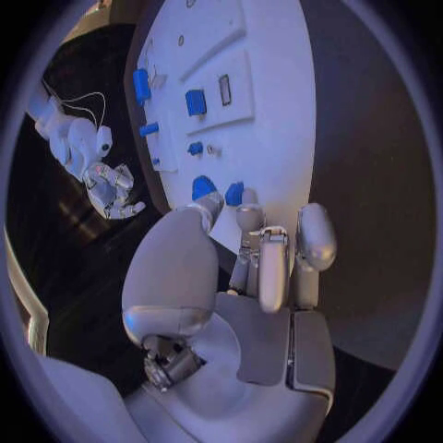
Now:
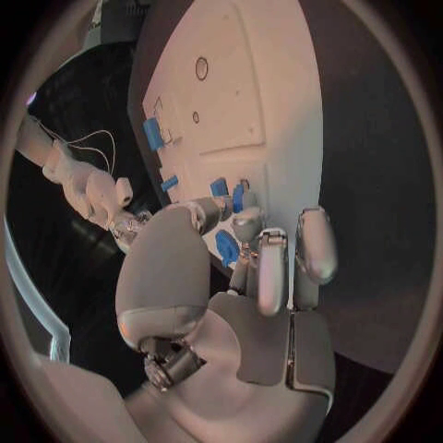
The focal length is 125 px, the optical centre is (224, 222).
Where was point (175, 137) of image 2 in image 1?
[160, 73]
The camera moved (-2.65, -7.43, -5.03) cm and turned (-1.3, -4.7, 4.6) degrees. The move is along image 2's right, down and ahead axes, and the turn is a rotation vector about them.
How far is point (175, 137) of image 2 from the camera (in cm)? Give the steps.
Match in image 1: (160, 73)
Lens distortion: too large to triangulate
Depth by eye ≈ 18.5 cm
